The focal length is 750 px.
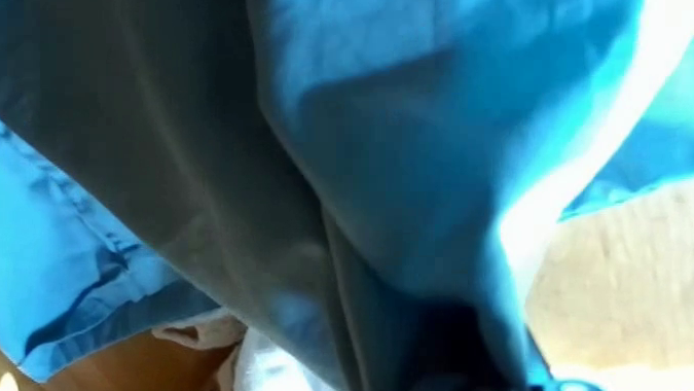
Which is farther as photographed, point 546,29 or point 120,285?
point 120,285

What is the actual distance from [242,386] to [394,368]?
24.9 centimetres

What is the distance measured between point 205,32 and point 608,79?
8.6cm

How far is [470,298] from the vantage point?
133 millimetres

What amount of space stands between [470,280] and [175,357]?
0.309 metres

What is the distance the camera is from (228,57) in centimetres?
16.8

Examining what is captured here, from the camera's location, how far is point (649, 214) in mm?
337

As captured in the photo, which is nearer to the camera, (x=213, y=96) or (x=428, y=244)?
(x=428, y=244)

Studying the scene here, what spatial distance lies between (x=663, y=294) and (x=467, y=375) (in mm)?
261

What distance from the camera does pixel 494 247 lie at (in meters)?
0.130

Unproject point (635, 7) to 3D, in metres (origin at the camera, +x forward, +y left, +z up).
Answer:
(0.135, -0.050, 0.032)

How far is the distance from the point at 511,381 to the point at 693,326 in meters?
0.282

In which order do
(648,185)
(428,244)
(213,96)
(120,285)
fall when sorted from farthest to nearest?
(120,285), (648,185), (213,96), (428,244)

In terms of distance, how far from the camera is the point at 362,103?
0.142 metres

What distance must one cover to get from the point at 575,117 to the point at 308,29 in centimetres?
5.1

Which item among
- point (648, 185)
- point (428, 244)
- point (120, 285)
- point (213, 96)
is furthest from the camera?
point (120, 285)

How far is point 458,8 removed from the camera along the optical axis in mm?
140

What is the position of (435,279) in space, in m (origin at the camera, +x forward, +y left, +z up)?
(0.135, -0.016, -0.015)

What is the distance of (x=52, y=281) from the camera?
378 mm

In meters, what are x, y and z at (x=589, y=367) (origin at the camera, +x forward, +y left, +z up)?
(0.388, -0.127, -0.090)

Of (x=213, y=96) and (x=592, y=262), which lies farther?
(x=592, y=262)

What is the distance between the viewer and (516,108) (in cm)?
13.6

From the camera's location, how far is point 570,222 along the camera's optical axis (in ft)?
1.121
